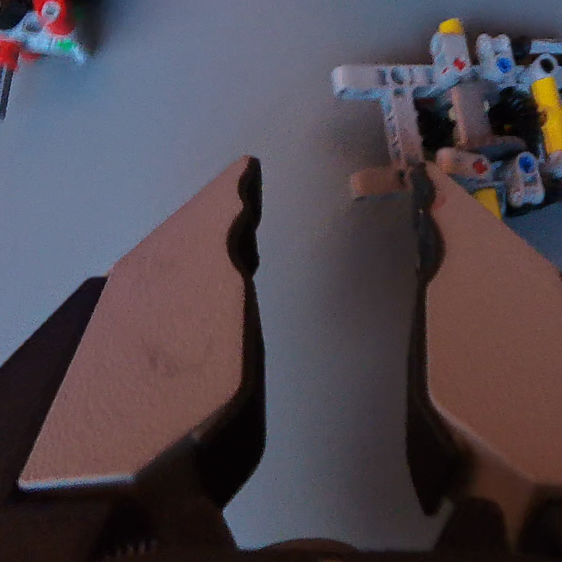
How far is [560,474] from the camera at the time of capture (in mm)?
64

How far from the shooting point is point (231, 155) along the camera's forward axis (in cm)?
17.6

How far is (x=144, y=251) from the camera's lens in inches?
4.01

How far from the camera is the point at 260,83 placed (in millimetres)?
178

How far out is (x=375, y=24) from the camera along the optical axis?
0.181m

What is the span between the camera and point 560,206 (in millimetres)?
177

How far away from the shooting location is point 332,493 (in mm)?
169

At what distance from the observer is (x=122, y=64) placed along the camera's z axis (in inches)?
6.97
